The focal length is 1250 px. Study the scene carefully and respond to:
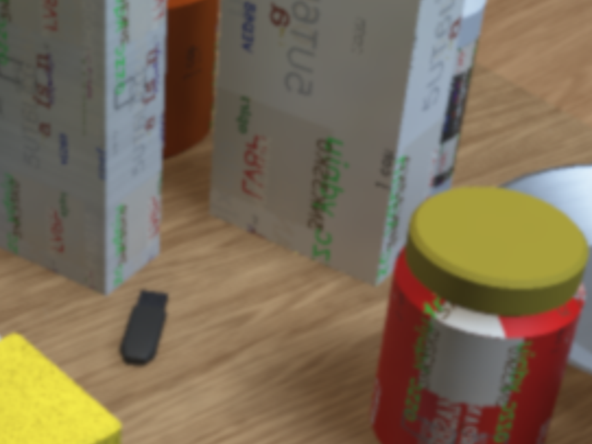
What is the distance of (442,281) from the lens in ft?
1.364

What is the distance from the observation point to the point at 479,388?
42.8 centimetres

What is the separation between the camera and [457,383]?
16.88 inches

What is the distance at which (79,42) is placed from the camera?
47.6cm

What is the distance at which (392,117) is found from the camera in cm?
51.4

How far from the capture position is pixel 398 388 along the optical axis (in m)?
0.447

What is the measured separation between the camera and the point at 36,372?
44.7 cm
